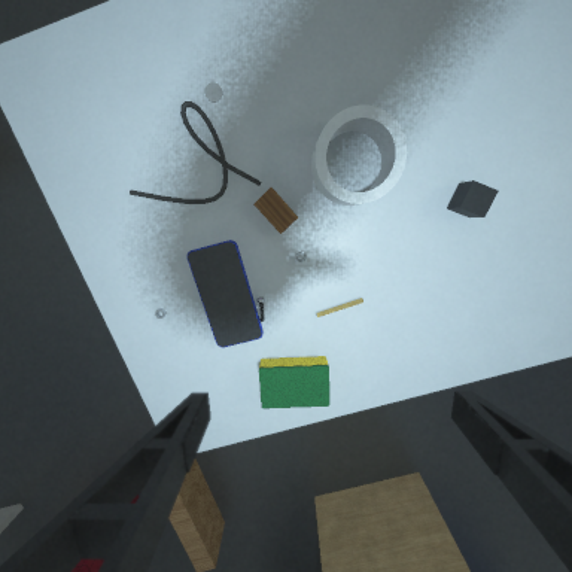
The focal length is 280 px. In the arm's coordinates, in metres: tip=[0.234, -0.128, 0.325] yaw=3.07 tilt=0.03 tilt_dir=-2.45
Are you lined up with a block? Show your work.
Block: pixel (276, 210)
Where the gripper would land: (296, 260)
Error right in the picture ≈ -0.024 m
Error up in the picture ≈ 0.065 m
Picture right, in the arm's axes = (cos(yaw), sin(yaw)) = (cos(3.07), sin(3.07)) = (-0.997, 0.072)
Picture up, in the arm's axes = (-sin(yaw), cos(yaw)) = (-0.072, -0.997)
Move = error right × picture right + error up × picture up = -0.024 × (-0.997, 0.072) + 0.065 × (-0.072, -0.997) = (0.019, -0.067) m
New position = tip + move = (0.234, -0.128) + (0.019, -0.067) = (0.253, -0.195) m
Distance to move = √(0.019² + (-0.067)²) = 0.070 m
Lined up (within 0.02 m)? 0.070 ≥ 0.02, so no
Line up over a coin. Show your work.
Coin: pixel (213, 93)
Where the gripper would land: (296, 260)
Error right in the picture ≈ -0.095 m
Error up in the picture ≈ 0.205 m
Picture right, in the arm's axes = (cos(yaw), sin(yaw)) = (cos(3.07), sin(3.07)) = (-0.997, 0.072)
Picture up, in the arm's axes = (-sin(yaw), cos(yaw)) = (-0.072, -0.997)
Move = error right × picture right + error up × picture up = -0.095 × (-0.997, 0.072) + 0.205 × (-0.072, -0.997) = (0.080, -0.211) m
New position = tip + move = (0.234, -0.128) + (0.080, -0.211) = (0.314, -0.339) m
Distance to move = √(0.080² + (-0.211)²) = 0.226 m
Lined up before moving (within 0.02 m)? 0.226 ≥ 0.02, so no
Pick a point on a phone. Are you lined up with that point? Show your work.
Phone: pixel (225, 294)
Where the gripper would land: (296, 260)
Error right in the picture ≈ -0.098 m
Error up in the picture ≈ -0.043 m
Picture right, in the arm's axes = (cos(yaw), sin(yaw)) = (cos(3.07), sin(3.07)) = (-0.997, 0.072)
Picture up, in the arm's axes = (-sin(yaw), cos(yaw)) = (-0.072, -0.997)
Move = error right × picture right + error up × picture up = -0.098 × (-0.997, 0.072) + (-0.043) × (-0.072, -0.997) = (0.101, 0.036) m
New position = tip + move = (0.234, -0.128) + (0.101, 0.036) = (0.335, -0.092) m
Distance to move = √(0.101² + 0.036²) = 0.107 m
Lined up (within 0.02 m)? 0.107 ≥ 0.02, so no
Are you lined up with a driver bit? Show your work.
Driver bit: pixel (340, 307)
Where the gripper would land: (296, 260)
Error right in the picture ≈ 0.060 m
Error up in the picture ≈ -0.068 m
Picture right, in the arm's axes = (cos(yaw), sin(yaw)) = (cos(3.07), sin(3.07)) = (-0.997, 0.072)
Picture up, in the arm's axes = (-sin(yaw), cos(yaw)) = (-0.072, -0.997)
Move = error right × picture right + error up × picture up = 0.060 × (-0.997, 0.072) + (-0.068) × (-0.072, -0.997) = (-0.055, 0.072) m
New position = tip + move = (0.234, -0.128) + (-0.055, 0.072) = (0.179, -0.056) m
Distance to move = √((-0.055)² + 0.072²) = 0.091 m
Lined up (within 0.02 m)? 0.091 ≥ 0.02, so no
